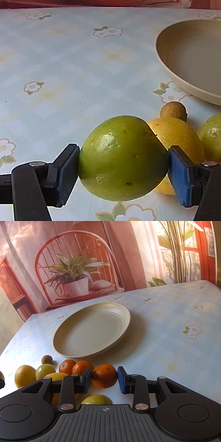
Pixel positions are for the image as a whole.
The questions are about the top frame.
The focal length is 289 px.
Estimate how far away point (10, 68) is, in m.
0.35
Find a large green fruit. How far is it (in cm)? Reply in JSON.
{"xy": [124, 157], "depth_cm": 12.5}
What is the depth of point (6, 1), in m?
0.62
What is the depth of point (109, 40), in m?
0.42
